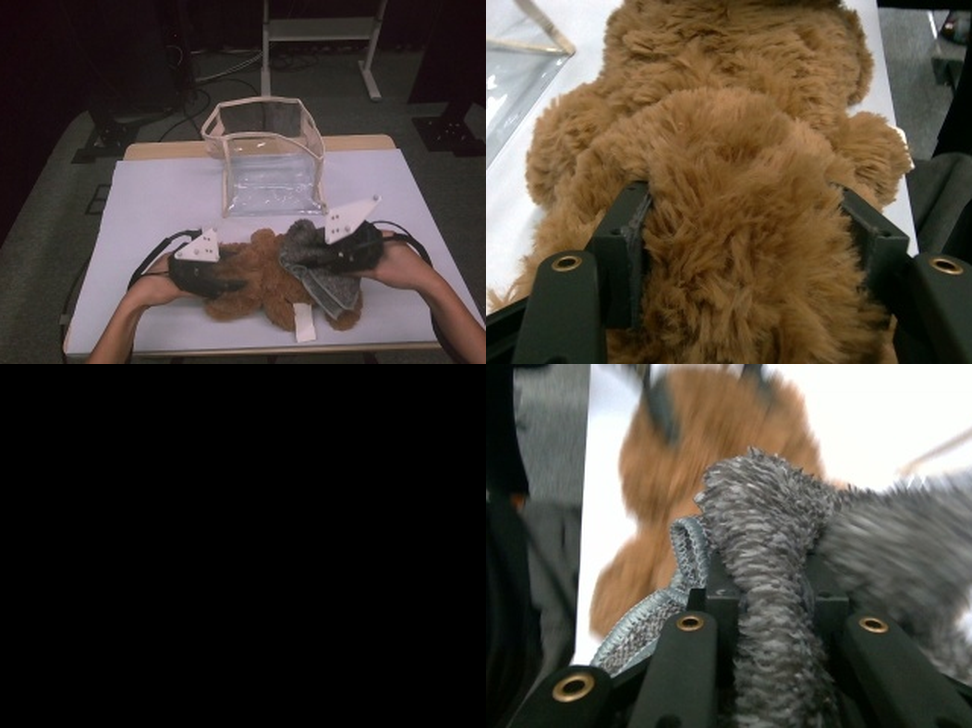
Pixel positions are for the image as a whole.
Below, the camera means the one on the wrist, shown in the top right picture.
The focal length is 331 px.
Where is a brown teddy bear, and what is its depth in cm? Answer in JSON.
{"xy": [740, 189], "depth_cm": 8.6}
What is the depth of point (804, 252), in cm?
7.9
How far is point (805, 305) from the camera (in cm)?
7.4
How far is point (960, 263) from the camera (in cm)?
6.8
